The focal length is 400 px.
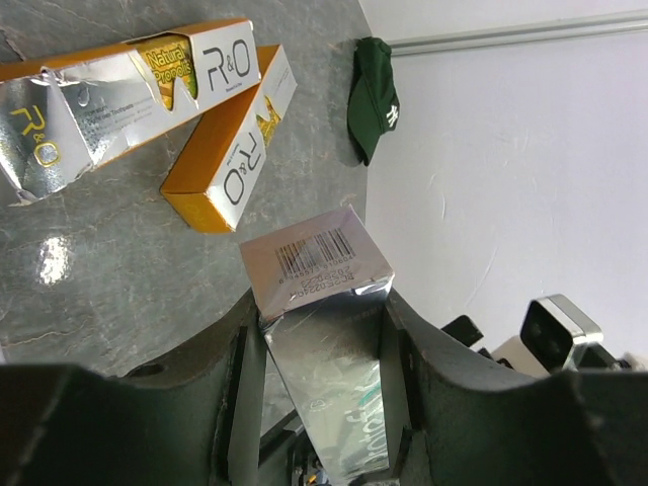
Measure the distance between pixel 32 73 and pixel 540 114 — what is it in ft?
2.862

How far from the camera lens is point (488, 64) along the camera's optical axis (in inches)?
33.19

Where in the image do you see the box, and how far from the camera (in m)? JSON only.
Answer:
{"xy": [324, 334], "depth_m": 0.131}

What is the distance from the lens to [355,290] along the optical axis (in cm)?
12.2

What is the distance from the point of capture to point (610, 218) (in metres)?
0.759

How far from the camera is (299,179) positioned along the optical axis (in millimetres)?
524

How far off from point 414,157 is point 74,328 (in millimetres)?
774

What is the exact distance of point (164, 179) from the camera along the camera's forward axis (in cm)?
29.2

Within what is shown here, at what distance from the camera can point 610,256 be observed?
756 millimetres

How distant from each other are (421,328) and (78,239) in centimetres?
21.3

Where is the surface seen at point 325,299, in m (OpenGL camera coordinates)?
(-0.001, -0.017, -0.121)

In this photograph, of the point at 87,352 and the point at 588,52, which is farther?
the point at 588,52

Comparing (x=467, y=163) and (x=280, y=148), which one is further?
(x=467, y=163)

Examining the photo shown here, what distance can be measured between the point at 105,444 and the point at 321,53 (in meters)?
0.626

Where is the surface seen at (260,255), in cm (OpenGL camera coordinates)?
(-2.4, -0.4, -13.6)

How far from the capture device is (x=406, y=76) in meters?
0.900

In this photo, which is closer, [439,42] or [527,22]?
[527,22]

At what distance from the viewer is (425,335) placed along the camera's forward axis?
94 mm
